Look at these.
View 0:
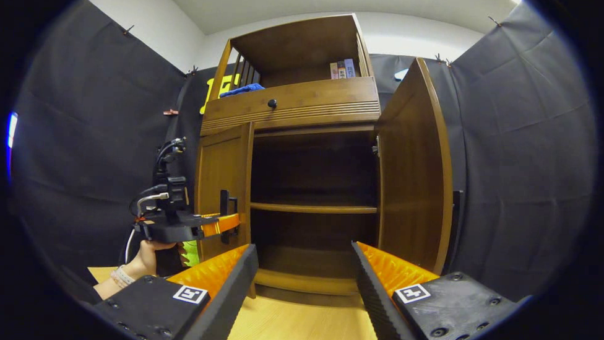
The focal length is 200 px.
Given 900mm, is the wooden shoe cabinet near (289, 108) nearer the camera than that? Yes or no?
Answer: yes
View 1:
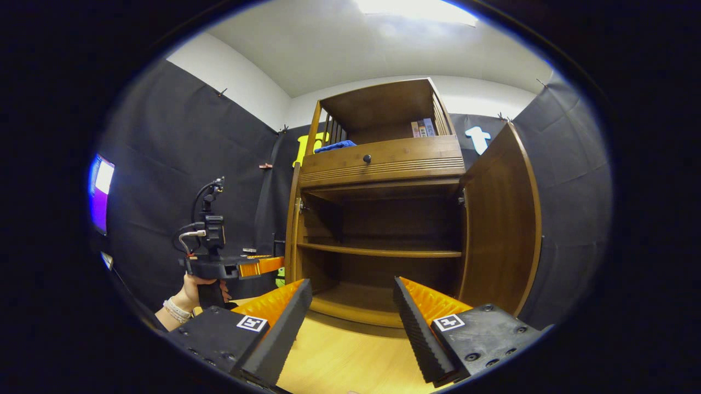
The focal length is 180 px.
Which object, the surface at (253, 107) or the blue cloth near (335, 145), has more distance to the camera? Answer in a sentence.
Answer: It's the surface at (253, 107).
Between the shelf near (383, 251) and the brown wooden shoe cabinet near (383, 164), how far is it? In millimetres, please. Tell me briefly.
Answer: Approximately 303mm.
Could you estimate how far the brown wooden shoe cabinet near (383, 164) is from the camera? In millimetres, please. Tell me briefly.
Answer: About 522mm from the camera.
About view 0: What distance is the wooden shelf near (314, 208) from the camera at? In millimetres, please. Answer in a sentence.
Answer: The depth is 515mm.
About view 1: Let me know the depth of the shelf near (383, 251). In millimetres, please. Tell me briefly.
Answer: Roughly 503mm.
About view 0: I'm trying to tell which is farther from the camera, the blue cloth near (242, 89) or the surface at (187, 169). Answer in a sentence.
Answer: I think the surface at (187, 169).
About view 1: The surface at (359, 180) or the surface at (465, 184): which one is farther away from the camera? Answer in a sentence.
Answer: The surface at (359, 180) is the more distant one.
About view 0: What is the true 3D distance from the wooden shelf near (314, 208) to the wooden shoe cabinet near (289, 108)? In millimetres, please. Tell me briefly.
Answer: ~318mm
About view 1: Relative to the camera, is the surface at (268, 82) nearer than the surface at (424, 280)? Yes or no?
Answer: no
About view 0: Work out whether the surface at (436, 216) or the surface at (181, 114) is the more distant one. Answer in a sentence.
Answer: My answer is the surface at (181, 114).
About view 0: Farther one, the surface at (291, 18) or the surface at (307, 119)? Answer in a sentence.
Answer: My answer is the surface at (291, 18).
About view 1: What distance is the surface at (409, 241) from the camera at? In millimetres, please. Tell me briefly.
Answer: 766mm from the camera.
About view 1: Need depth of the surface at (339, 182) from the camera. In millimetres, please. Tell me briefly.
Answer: Close to 570mm.
